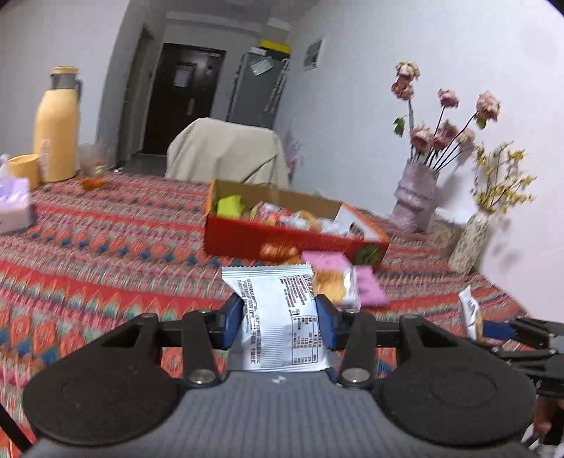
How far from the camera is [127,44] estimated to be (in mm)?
2007

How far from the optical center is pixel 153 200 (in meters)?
0.533

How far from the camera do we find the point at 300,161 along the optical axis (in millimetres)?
2104

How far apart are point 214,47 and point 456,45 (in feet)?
14.242

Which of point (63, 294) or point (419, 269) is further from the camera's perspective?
point (419, 269)

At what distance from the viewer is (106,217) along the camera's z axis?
1.341ft

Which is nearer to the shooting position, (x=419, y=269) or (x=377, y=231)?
(x=377, y=231)

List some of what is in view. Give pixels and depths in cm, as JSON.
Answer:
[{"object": "white snack packet", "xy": [279, 317], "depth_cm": 13.1}, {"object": "red cardboard box", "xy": [247, 240], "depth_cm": 39.0}]

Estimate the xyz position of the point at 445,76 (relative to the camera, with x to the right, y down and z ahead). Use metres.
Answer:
(0.658, -0.630, 0.749)

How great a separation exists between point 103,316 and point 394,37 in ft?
5.282

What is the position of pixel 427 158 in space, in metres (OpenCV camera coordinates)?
(0.468, -0.244, 0.716)

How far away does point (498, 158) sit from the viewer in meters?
0.543

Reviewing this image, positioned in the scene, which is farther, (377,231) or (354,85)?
(354,85)

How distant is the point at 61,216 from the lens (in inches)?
14.15

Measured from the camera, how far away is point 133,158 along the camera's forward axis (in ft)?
12.203

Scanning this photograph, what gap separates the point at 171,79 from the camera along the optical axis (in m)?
3.739

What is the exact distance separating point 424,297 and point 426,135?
0.437 metres

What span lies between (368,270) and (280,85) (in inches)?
117.78
